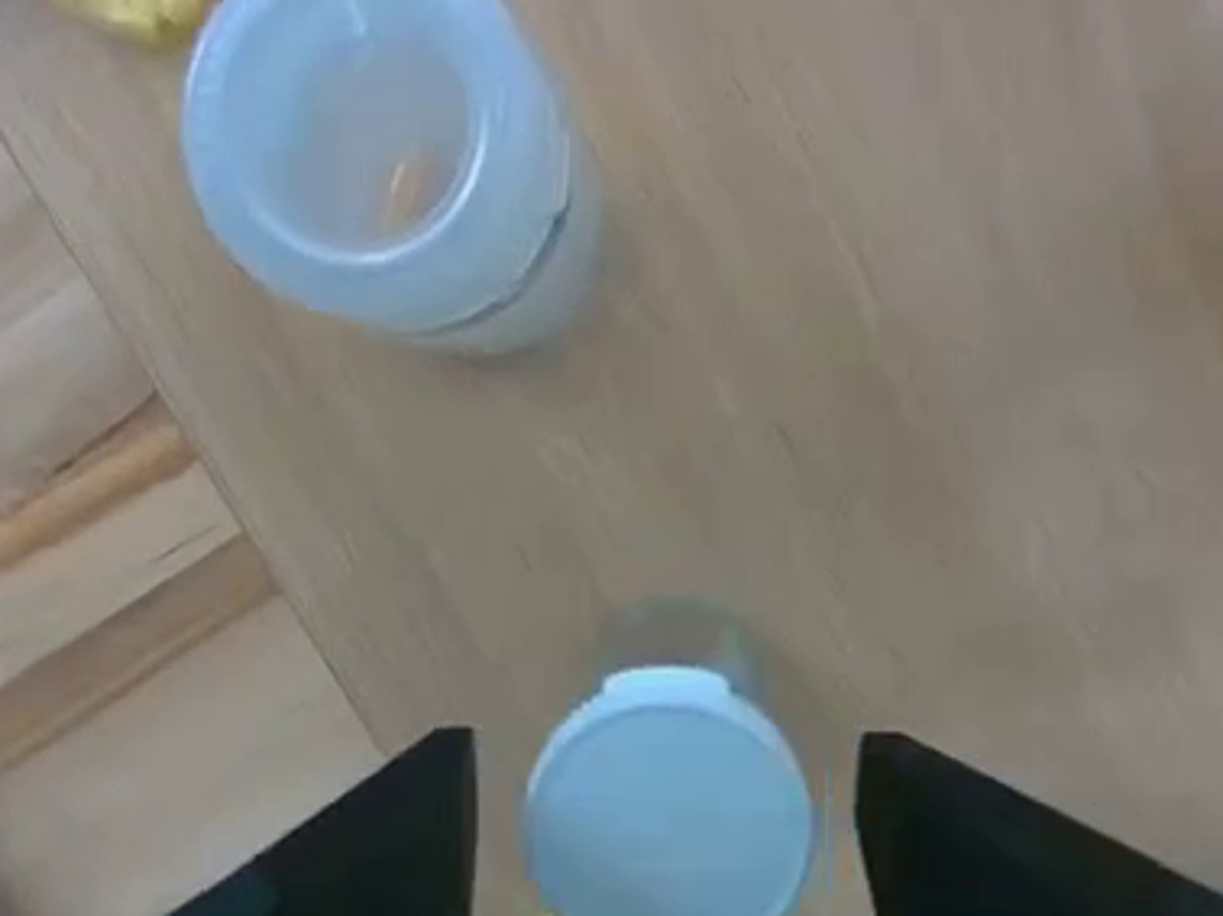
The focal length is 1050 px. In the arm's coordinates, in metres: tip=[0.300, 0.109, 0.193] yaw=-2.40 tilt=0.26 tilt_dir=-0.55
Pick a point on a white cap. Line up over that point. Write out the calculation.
White cap: at (671, 823)
Spot straight below the gripper: (672, 774)
Gap right in the picture ≈ 0.000 m
Gap up in the picture ≈ -0.003 m
Picture right, in the arm's axes = (cos(yaw), sin(yaw)) = (cos(-2.40), sin(-2.40)) = (-0.737, -0.675)
Picture up, in the arm's axes = (-sin(yaw), cos(yaw)) = (0.675, -0.737)
Move = gap right · picture right + gap up · picture up = 0.000 · (-0.737, -0.675) + (-0.003) · (0.675, -0.737) = (-0.002, 0.002) m
New position = tip + move = (0.300, 0.109) + (-0.002, 0.002) = (0.298, 0.111) m
Distance to move = √((-0.002)² + 0.002²) = 0.003 m
Lined up before the move (within 0.02 m)? 0.003 < 0.02, so yes
